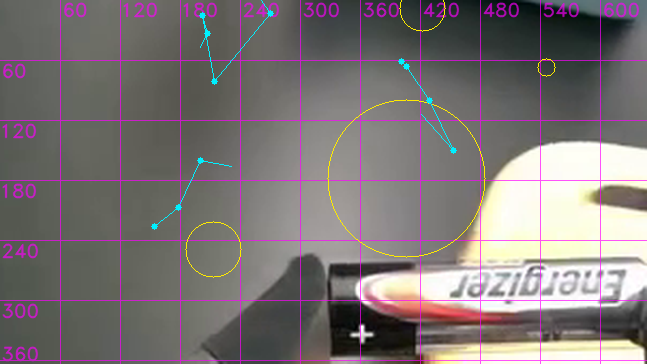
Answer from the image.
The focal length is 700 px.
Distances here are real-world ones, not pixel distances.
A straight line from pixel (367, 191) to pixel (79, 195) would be 0.17 m long.
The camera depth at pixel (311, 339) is 0.08 m.
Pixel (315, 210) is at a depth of 0.42 m.
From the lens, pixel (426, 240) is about 0.42 m away.
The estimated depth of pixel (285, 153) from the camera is 0.43 m.
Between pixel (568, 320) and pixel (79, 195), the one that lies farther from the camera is pixel (79, 195).
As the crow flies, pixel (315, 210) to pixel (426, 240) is 0.07 m.
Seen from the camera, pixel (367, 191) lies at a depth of 0.43 m.
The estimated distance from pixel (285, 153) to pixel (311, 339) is 0.35 m.
